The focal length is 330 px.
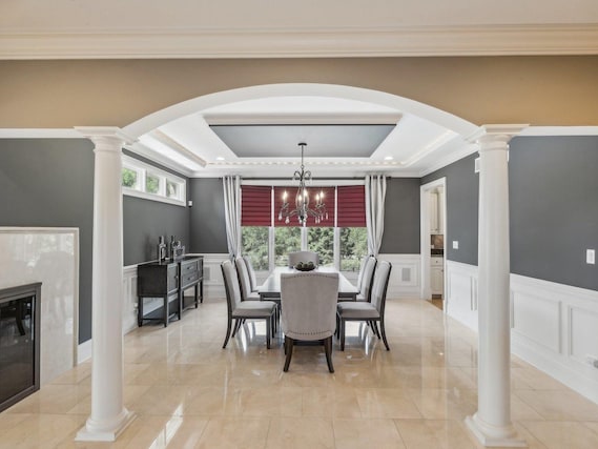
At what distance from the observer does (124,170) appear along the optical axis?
466 cm

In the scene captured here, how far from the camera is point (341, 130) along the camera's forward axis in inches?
159

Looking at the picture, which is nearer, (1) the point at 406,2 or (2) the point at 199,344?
(1) the point at 406,2

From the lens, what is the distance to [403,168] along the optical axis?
244 inches

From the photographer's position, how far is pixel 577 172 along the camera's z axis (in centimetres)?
287

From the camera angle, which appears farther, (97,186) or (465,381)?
(465,381)

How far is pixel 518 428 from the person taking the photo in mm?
2330

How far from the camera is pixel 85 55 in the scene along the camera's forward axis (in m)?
2.25

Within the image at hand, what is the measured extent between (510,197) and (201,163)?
4527 mm

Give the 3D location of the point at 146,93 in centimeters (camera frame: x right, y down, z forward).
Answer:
(-104, -89, 228)

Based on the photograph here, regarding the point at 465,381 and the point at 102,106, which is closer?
the point at 102,106

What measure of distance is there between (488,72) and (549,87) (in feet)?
1.32

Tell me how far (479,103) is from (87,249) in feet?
12.5

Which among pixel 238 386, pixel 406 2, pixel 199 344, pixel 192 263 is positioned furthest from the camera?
pixel 192 263

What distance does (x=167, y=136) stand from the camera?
4.35 meters

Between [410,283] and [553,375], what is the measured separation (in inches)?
140

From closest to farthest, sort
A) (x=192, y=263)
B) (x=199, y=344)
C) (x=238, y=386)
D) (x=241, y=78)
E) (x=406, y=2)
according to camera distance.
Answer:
(x=406, y=2), (x=241, y=78), (x=238, y=386), (x=199, y=344), (x=192, y=263)

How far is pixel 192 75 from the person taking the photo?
228 cm

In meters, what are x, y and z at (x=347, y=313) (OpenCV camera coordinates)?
(0.54, 1.01, 3.75)

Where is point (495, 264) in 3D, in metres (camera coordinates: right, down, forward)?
(1.29, 0.26, 2.18)

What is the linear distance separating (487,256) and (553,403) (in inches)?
59.2

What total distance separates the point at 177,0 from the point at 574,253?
11.8ft

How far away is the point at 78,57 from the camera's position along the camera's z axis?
7.41 feet
